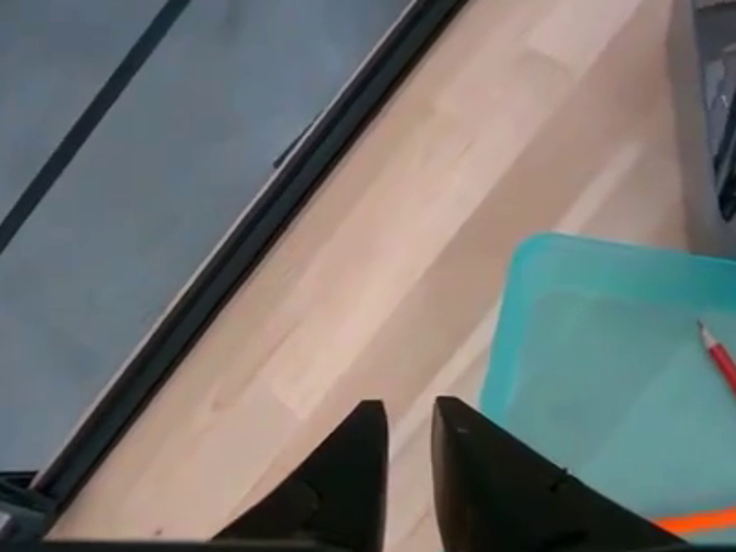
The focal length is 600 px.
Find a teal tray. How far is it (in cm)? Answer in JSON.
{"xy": [606, 393], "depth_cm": 33.3}
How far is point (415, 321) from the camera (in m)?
0.380
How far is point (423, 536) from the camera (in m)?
0.347
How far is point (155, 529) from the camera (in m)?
0.406
